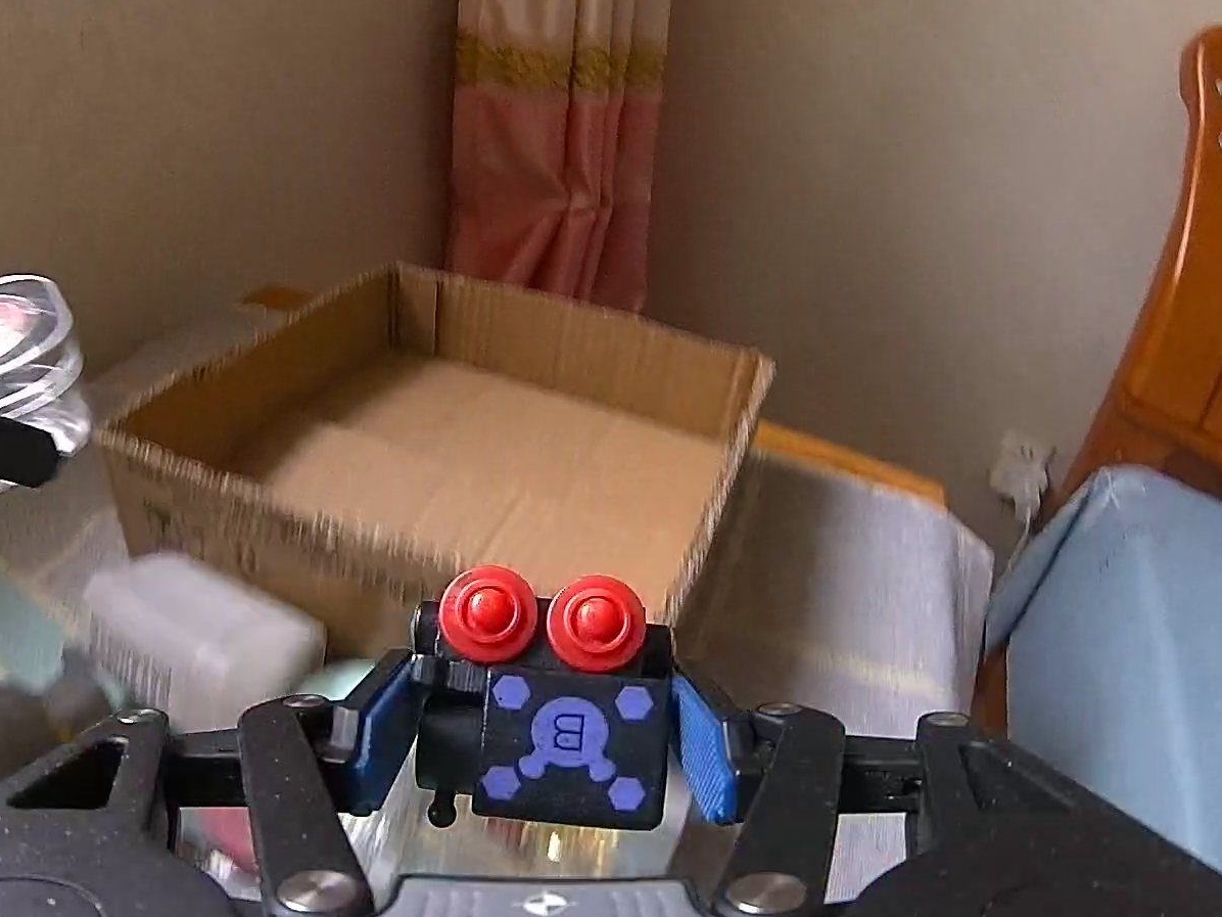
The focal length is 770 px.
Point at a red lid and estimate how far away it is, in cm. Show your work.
Pixel: (596, 616)
Edges: (547, 624), (645, 624)
Size in the image = 645 − 547 = 98 px
Physical size ≈ 1.7 cm
Depth = focal length × physical size ÷ size in the image = 770 × 1.7 ÷ 98 = 13.4 cm
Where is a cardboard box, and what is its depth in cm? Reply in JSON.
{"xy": [419, 427], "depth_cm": 43.3}
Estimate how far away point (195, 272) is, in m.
0.59
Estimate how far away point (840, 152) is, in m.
0.92
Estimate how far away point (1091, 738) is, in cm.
55.9
